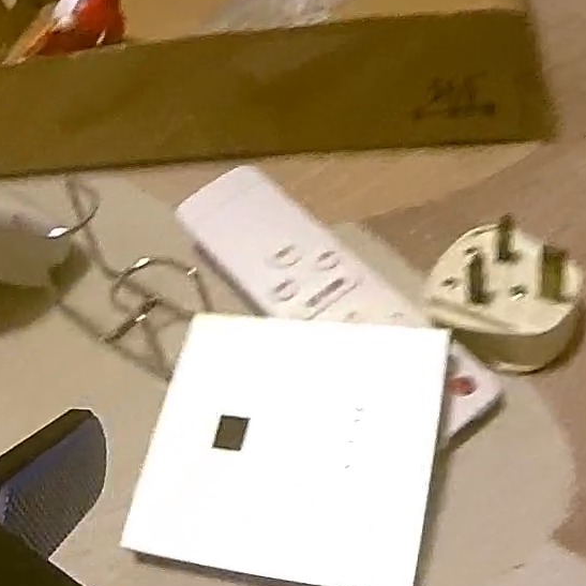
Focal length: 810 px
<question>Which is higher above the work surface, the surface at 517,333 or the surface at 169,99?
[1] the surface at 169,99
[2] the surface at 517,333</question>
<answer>1</answer>
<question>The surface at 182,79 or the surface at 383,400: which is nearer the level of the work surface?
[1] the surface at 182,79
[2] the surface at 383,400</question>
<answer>2</answer>
